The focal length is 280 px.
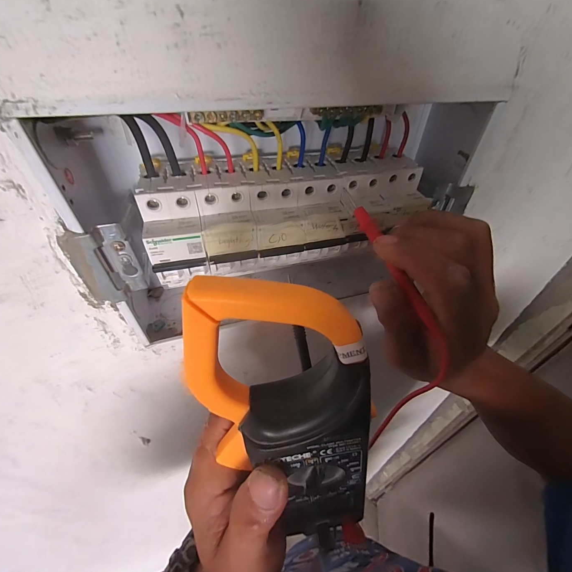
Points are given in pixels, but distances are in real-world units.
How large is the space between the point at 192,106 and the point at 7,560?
35.24 inches

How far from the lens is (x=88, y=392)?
0.909 ft

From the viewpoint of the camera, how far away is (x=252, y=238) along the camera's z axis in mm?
203

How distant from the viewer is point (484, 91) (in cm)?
17.0

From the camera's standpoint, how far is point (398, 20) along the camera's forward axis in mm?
137

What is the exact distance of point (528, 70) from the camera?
17.1cm

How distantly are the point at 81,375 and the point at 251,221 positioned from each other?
0.20 metres

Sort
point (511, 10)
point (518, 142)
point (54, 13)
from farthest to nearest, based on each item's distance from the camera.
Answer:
point (518, 142), point (511, 10), point (54, 13)

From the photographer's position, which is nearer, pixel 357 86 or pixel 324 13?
pixel 324 13

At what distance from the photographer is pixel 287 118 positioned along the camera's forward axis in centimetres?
18.1

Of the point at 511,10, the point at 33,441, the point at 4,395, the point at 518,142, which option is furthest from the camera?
the point at 33,441

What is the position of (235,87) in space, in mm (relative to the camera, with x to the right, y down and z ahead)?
(-24, -99, 140)

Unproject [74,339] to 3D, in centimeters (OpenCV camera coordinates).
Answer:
(-16.0, 4.0, 22.9)

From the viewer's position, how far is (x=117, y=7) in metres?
0.11

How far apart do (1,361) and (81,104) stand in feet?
0.67

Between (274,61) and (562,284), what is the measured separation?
18.89 inches

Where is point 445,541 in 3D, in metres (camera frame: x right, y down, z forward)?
(0.557, 0.879, 0.983)

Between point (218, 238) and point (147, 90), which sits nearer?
point (147, 90)

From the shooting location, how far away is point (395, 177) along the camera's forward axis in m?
0.22

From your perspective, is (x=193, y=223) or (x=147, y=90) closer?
(x=147, y=90)

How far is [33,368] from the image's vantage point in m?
0.24

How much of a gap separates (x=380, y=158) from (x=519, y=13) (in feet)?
0.36

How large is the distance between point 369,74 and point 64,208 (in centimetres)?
18.1
